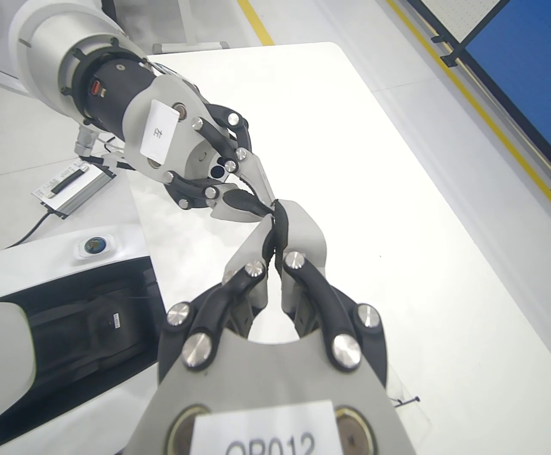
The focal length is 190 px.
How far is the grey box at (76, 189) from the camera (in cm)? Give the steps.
Actual size: about 15.5 cm
Edges: (63, 172), (85, 201)
Size in pixels = sqrt((85 - 63)^2 + (201 - 172)^2) = 36 px
Distance = focal length * actual size / size in pixels = 190 * 15.5 / 36 = 81.8 cm
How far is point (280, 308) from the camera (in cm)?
30.0
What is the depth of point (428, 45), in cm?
174.2
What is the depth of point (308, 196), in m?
0.373
